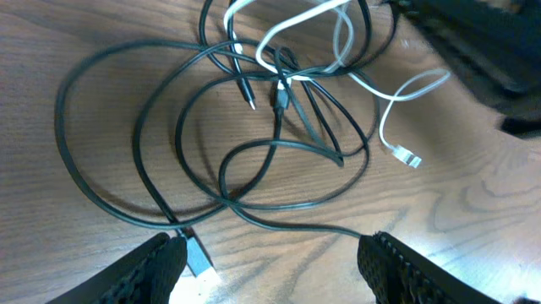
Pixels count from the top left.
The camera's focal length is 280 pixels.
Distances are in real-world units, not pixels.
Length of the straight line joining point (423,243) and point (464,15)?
31.8 cm

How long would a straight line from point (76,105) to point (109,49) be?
4.8 cm

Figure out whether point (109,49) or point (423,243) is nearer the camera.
Point (109,49)

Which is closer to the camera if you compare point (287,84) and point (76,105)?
Point (76,105)

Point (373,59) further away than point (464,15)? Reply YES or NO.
YES

